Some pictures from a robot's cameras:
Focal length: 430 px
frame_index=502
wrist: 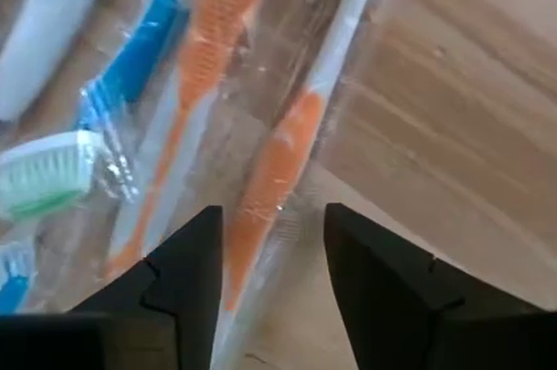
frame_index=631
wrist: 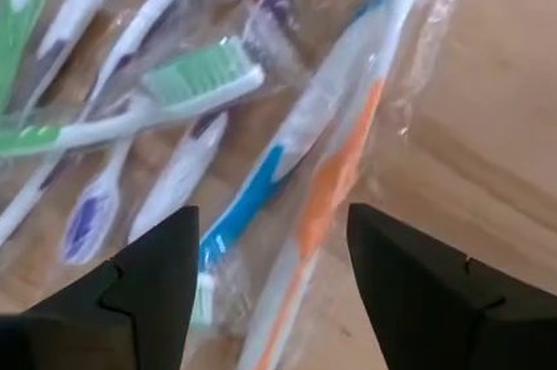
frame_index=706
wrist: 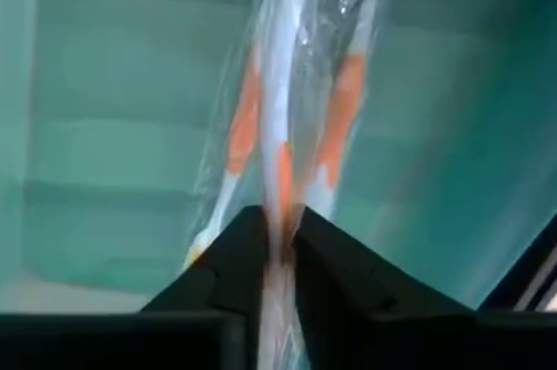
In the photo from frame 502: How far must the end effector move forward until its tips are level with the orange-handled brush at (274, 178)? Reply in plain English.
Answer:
That'd be 0.6 centimetres.
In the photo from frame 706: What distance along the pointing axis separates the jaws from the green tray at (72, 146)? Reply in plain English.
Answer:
7.9 centimetres along the approach axis.
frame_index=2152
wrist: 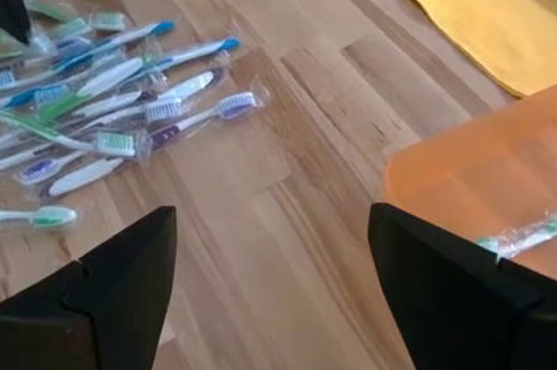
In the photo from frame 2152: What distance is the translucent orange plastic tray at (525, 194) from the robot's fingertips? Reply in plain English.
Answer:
Distance is 26.0 centimetres.
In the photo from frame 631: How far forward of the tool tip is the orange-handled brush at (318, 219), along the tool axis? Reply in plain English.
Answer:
Close to 2.5 centimetres.
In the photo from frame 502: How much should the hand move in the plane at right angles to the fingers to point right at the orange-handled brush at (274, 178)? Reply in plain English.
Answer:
Shift 0.1 centimetres left and 0.9 centimetres up.
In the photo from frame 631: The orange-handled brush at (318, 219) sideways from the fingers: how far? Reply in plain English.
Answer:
Probably 1.5 centimetres right.
